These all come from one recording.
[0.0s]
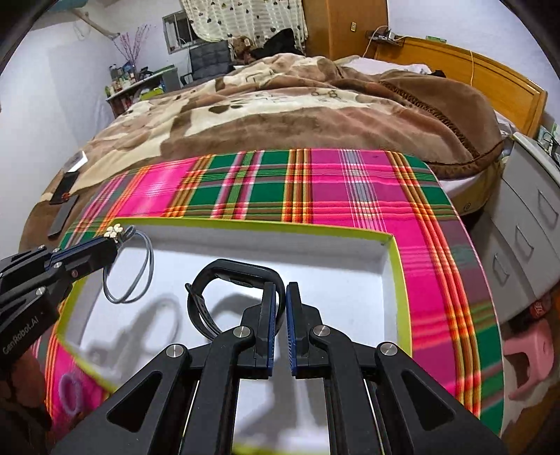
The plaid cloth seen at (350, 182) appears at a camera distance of 0.24 m.
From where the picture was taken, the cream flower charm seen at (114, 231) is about 0.12 m away.
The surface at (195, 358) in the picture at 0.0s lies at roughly 0.07 m from the camera.
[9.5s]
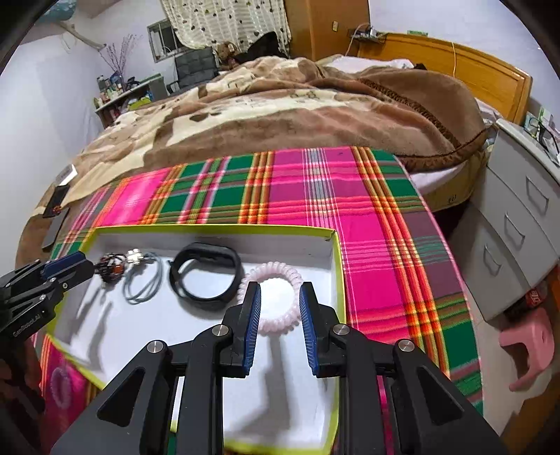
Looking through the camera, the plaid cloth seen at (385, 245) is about 0.18 m away.
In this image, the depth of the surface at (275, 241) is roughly 0.17 m.
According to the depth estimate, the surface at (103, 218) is 0.26 m from the camera.
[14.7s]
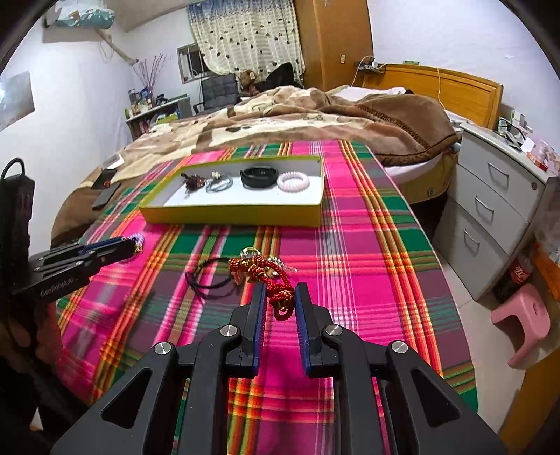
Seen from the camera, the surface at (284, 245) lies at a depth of 0.24 m.
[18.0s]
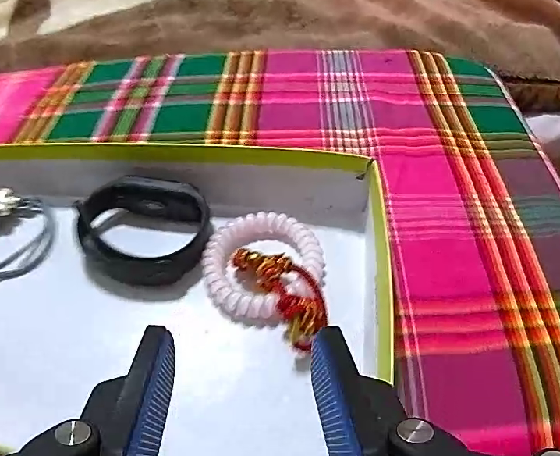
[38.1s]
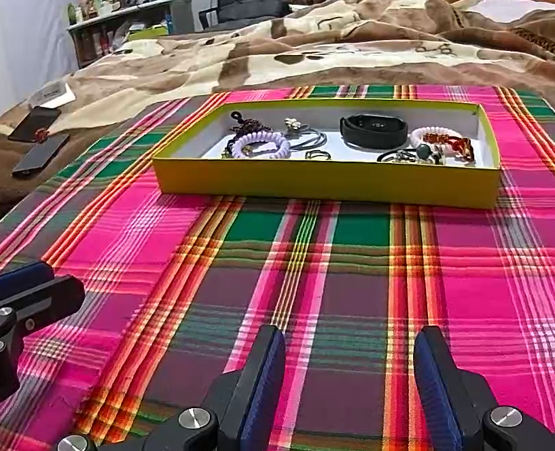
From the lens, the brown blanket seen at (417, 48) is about 1.03 m away.
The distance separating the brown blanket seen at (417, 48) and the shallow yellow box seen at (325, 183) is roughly 0.92 m.
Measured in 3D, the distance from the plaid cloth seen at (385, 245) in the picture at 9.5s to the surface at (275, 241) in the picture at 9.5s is 0.10 m.
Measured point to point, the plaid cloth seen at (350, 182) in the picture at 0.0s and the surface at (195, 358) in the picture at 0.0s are 0.23 m apart.
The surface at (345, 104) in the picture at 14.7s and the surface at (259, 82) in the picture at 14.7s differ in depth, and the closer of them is the surface at (345, 104) in the picture at 14.7s.
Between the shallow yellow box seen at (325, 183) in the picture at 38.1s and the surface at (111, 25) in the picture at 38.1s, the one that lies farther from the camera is the surface at (111, 25) in the picture at 38.1s.
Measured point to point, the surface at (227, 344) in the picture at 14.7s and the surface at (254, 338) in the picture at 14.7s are 0.01 m apart.
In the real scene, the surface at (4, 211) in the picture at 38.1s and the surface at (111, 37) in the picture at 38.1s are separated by 2.20 m, point to point.
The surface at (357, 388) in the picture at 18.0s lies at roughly 0.09 m from the camera.
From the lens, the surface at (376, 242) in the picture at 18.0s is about 0.19 m away.
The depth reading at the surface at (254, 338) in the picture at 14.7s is 0.08 m.
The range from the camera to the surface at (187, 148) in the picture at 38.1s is 0.40 m.
